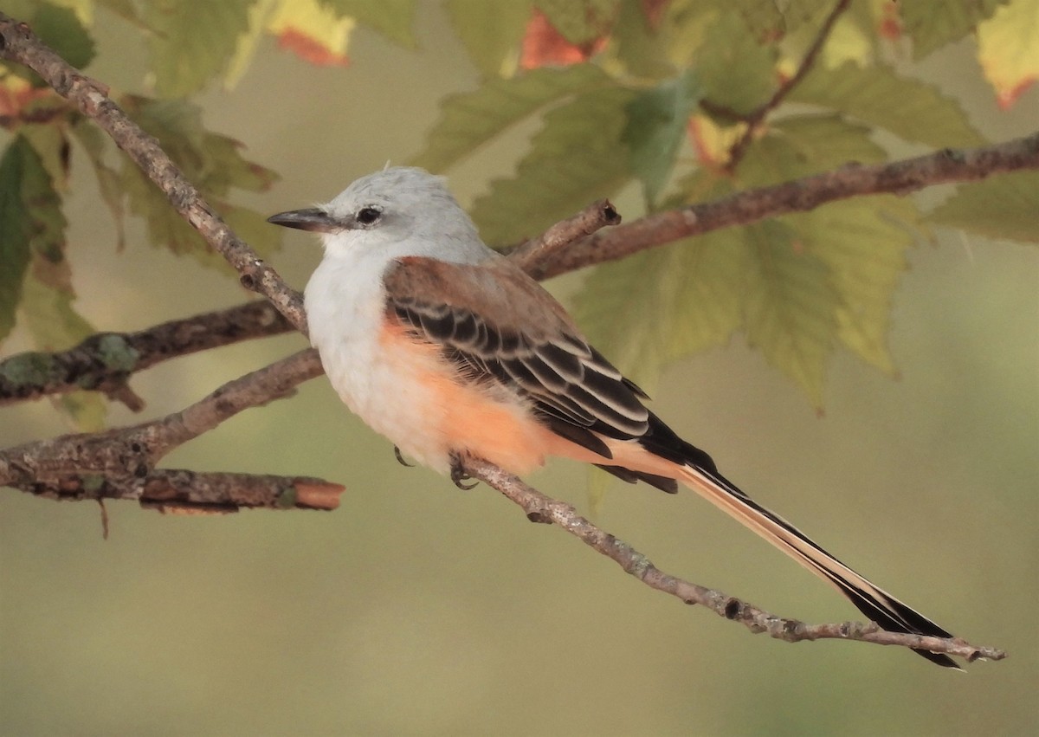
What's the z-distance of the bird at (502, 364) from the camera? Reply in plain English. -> Approximately 577 mm.
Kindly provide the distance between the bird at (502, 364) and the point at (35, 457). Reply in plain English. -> approx 141 mm
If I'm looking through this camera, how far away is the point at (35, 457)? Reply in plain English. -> Maybe 541 mm.
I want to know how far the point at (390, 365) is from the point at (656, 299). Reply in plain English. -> Best guess: 83 mm.
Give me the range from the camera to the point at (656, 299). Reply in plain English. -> Its depth is about 566 mm.
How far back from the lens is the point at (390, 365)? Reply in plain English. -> Around 565 mm.
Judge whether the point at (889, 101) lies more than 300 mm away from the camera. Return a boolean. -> True
